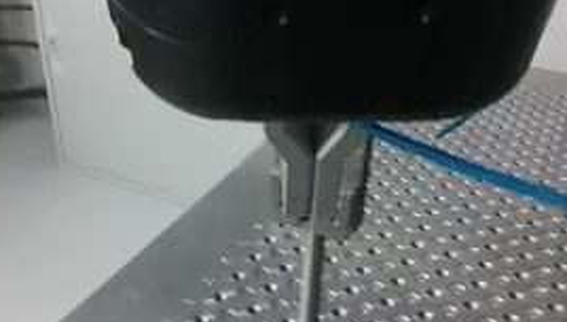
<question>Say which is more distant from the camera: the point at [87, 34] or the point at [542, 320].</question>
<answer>the point at [87, 34]</answer>
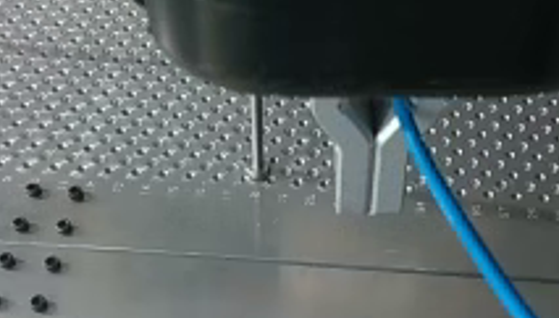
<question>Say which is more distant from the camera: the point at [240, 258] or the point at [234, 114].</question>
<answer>the point at [234, 114]</answer>
